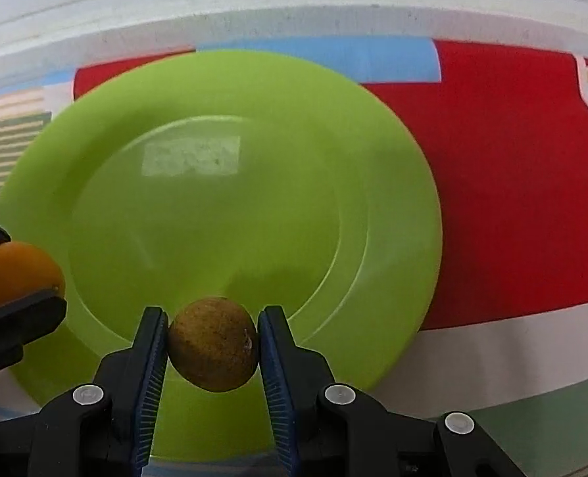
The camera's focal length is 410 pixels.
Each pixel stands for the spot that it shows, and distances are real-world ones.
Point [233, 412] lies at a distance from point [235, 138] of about fourteen centimetres.
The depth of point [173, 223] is eighteen centimetres.
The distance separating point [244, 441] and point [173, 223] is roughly ten centimetres.
